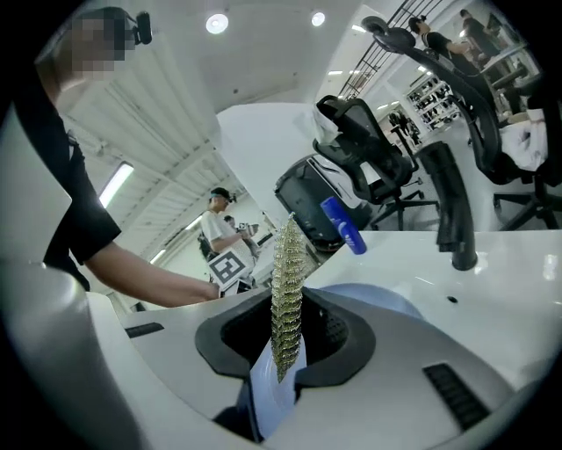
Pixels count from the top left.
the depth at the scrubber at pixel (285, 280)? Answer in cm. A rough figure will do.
8 centimeters

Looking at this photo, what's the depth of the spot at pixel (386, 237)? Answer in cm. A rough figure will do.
31 centimeters

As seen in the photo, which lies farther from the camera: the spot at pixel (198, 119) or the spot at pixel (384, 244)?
the spot at pixel (198, 119)

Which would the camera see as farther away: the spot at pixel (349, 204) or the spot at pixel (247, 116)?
the spot at pixel (247, 116)

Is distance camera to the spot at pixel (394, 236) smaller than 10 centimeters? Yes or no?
no

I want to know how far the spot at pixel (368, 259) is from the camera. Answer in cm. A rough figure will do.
31 centimeters

